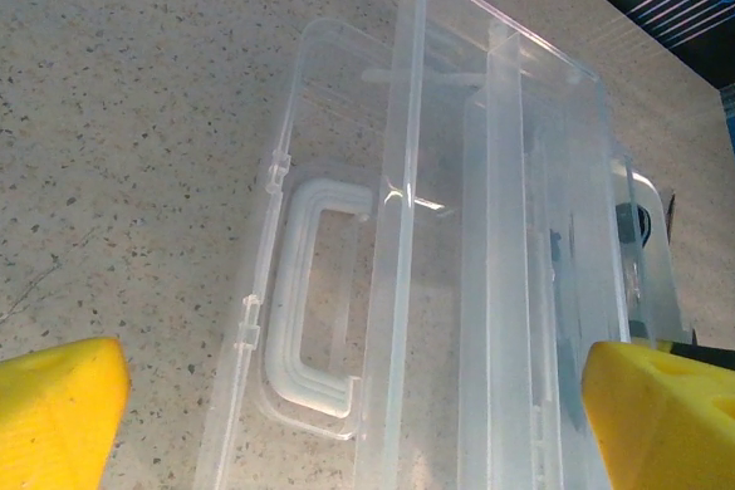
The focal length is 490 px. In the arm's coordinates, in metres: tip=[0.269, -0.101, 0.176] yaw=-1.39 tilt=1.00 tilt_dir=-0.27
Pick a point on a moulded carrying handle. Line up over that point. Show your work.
Moulded carrying handle: at (323, 390)
Spot straight below the gripper: (150, 374)
Offset right in the image ~ 0.090 m
Offset up in the image ~ -0.005 m
Image right, in the arm's axes = (cos(yaw), sin(yaw)) = (cos(-1.39), sin(-1.39)) = (0.180, -0.984)
Image up, in the arm's axes = (-sin(yaw), cos(yaw)) = (0.984, 0.180)
Move = offset right * image right + offset up * image up = 0.090 * (0.180, -0.984) + (-0.005) * (0.984, 0.180) = (0.011, -0.089) m
New position = tip + move = (0.269, -0.101) + (0.011, -0.089) = (0.280, -0.190) m
Length of the move = sqrt(0.011**2 + (-0.089)**2) = 0.090 m
Lined up before the move (within 0.02 m)? 0.090 >= 0.02, so no
